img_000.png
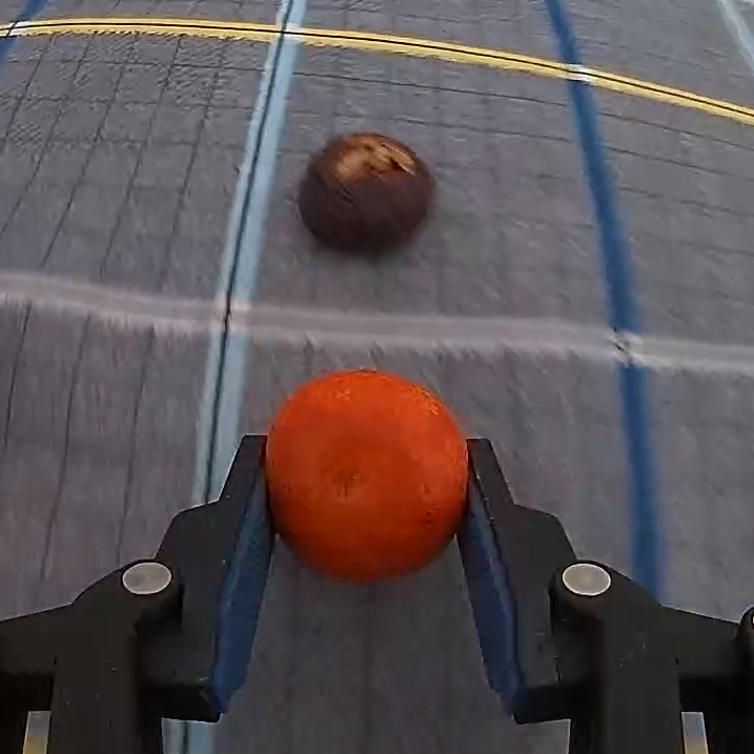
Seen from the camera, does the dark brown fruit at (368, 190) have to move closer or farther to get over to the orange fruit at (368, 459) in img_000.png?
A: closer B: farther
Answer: A: closer
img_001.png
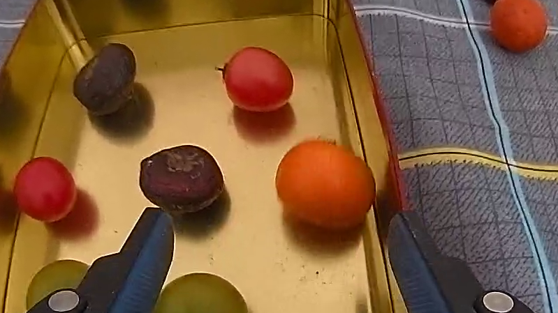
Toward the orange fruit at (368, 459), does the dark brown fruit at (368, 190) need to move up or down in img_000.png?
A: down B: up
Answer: A: down
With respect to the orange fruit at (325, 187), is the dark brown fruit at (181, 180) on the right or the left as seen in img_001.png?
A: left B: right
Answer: A: left
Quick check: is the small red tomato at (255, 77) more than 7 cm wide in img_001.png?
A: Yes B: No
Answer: B: No
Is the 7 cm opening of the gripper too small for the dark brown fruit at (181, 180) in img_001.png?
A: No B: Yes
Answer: A: No
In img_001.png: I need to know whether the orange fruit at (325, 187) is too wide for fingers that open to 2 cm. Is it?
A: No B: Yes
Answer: B: Yes
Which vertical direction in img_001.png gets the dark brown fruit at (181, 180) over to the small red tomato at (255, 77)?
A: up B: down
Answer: A: up
